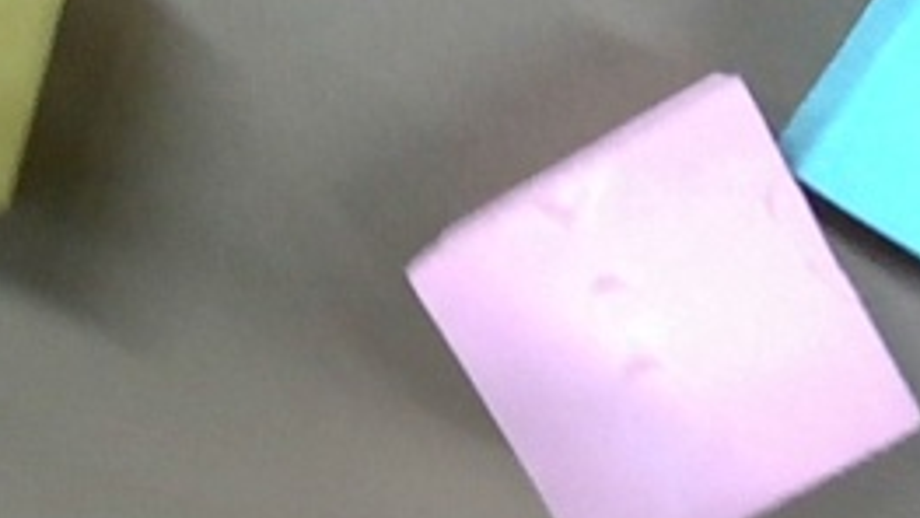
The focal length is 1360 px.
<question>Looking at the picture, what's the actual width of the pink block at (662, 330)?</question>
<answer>~2.3 inches.</answer>
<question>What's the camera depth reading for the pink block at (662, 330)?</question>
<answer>~8.4 inches.</answer>
